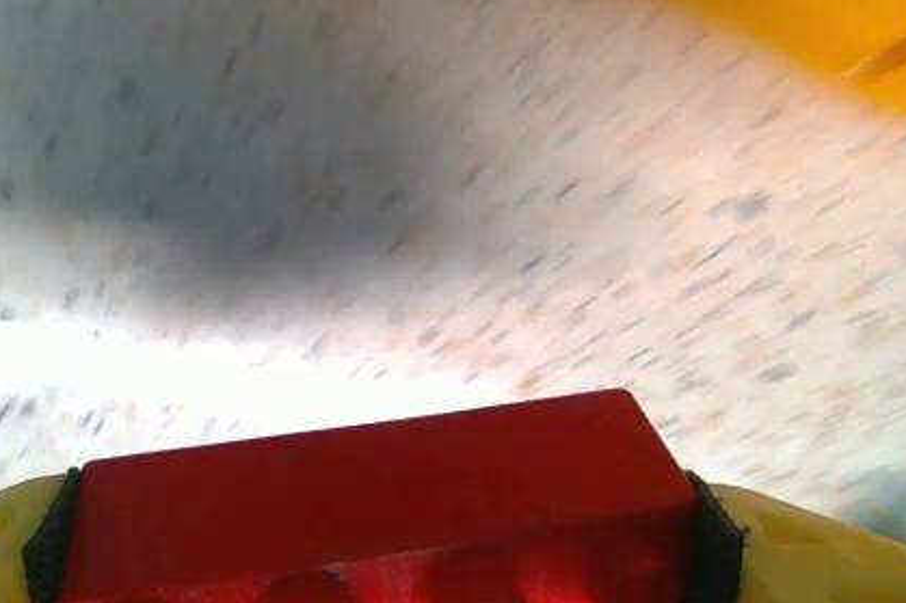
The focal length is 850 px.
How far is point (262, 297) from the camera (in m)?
0.14
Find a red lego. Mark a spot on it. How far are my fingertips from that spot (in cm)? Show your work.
Where the fingertips would meet: at (385, 532), depth ≈ 9.3 cm
Red lego: at (463, 575), depth ≈ 8.3 cm
Forward = object depth - fingertip depth = 8.3 - 9.3 = -1.0 cm
Right of the fingertips ≈ 0.8 cm
Down from the fingertips ≈ 0.0 cm
Distance = sqrt(forward^2 + right^2 + down^2) = sqrt((-1.0)^2 + 0.8^2 + 0.0^2) = 1.3 cm
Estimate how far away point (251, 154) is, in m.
0.13
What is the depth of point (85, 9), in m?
0.12
